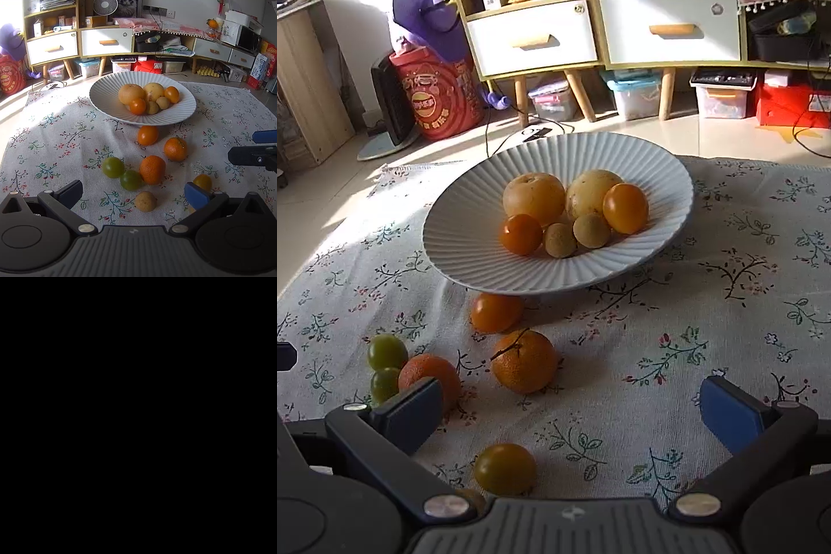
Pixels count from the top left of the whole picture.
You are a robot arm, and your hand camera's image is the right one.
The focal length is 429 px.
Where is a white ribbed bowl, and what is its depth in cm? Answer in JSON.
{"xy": [459, 259], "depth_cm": 29.9}
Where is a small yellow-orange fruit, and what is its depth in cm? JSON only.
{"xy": [505, 467], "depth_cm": 19.3}
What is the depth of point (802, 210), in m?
0.315
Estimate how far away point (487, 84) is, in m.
1.243
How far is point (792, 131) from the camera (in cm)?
101.9
